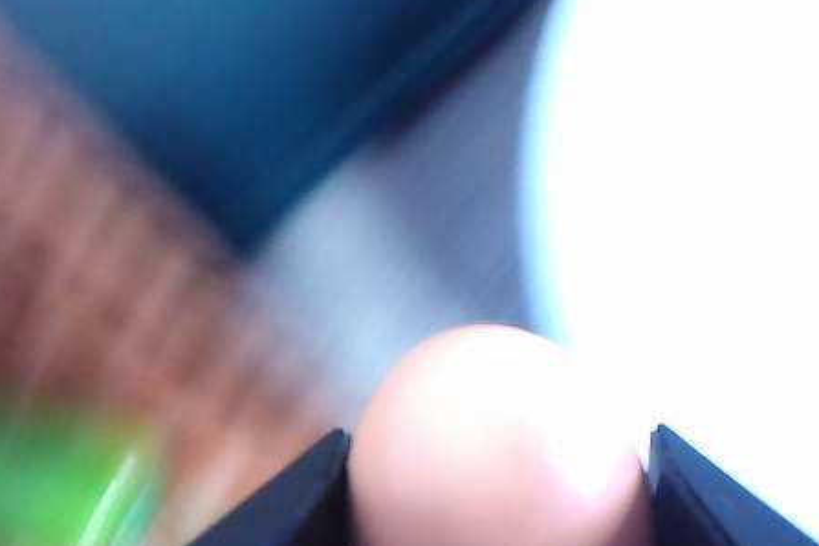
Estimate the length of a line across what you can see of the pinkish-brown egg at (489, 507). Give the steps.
True size ≈ 3.8 cm
Endpoints: (351, 511), (646, 503)
Size in pixels = √((646 − 351)² + (511 − 503)²) = 295 px
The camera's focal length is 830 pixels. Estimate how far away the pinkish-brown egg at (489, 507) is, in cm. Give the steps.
Distance = focal length × true size / size in pixels = 830 × 3.8 / 295 = 10.7 cm
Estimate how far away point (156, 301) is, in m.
0.211
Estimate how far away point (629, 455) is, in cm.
11.3
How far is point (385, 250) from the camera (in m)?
0.272
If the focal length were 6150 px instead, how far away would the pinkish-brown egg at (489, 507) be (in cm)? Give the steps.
Distance = focal length × true size / size in pixels = 6150 × 3.8 / 295 = 79.2 cm
